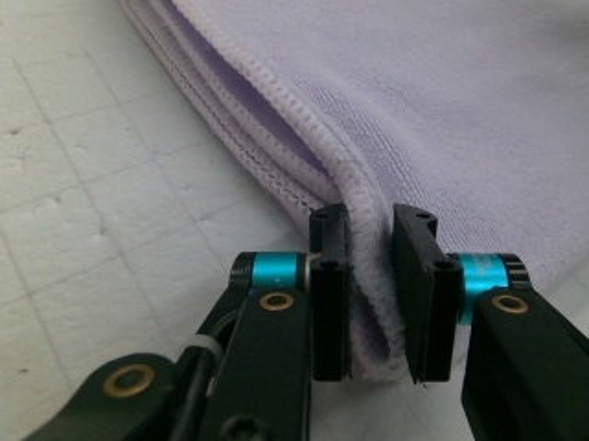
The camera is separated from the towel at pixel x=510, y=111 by 0.162 meters.
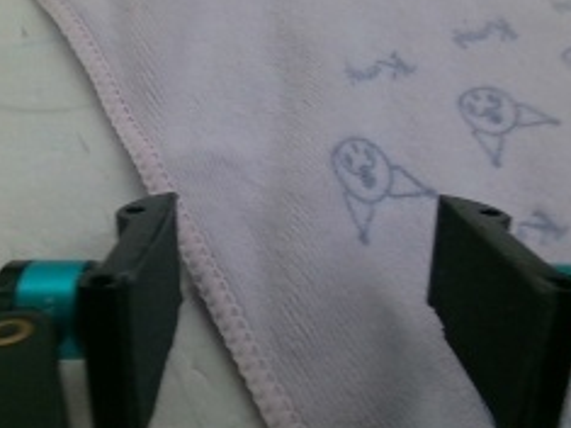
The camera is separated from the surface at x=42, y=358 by 0.059 meters.
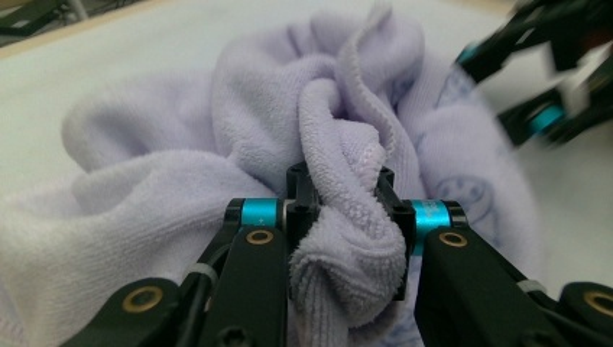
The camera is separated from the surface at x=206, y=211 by 0.096 meters.
